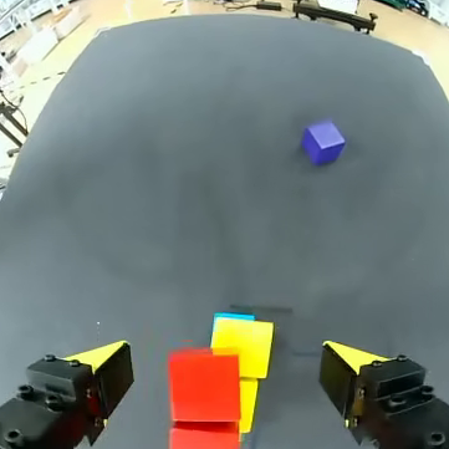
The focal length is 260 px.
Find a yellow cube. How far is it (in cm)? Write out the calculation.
Location: (245, 337)
Edges: (212, 345), (270, 351)
Size in pixels = √((270 − 212)² + (351 − 345)²) = 58 px
True size ≈ 3.0 cm
Depth = focal length × true size / size in pixels = 260 × 3.0 / 58 = 13.4 cm
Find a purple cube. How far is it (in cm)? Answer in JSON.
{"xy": [322, 141], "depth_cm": 22.6}
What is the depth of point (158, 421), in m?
0.198
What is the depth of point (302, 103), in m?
0.273
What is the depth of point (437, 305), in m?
0.212
